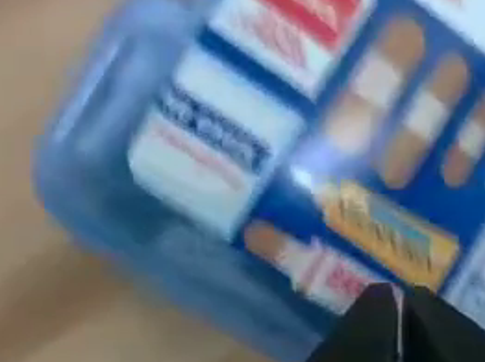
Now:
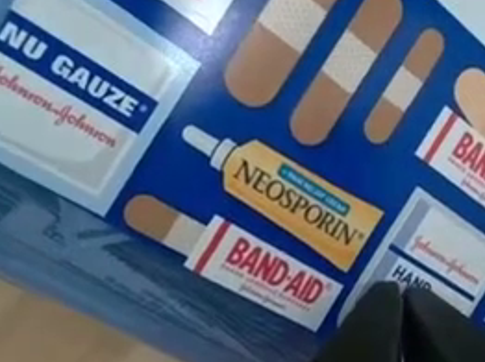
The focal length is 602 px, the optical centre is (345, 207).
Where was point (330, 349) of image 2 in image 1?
on the gripper
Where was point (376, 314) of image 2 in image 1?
on the gripper
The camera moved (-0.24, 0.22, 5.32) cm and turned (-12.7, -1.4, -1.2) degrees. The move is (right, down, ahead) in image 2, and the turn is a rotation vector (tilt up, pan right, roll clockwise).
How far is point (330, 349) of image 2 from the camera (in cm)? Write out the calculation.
In image 1: it moves with the camera, so can't triangulate
Depth by eye: about 7.8 cm
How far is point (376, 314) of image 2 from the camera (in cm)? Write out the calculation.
In image 1: it moves with the camera, so can't triangulate
Depth by eye: about 9.0 cm
